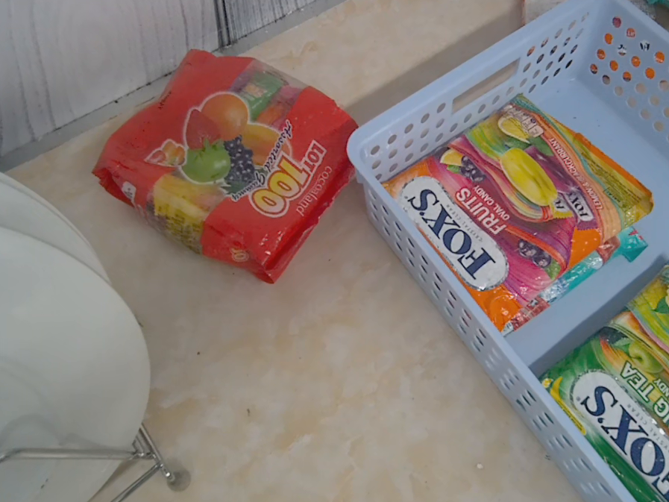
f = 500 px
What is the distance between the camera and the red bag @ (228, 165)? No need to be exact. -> 36 centimeters
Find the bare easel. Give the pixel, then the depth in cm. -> no bare easel in view
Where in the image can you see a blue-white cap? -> not visible
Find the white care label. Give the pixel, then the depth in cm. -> not in view
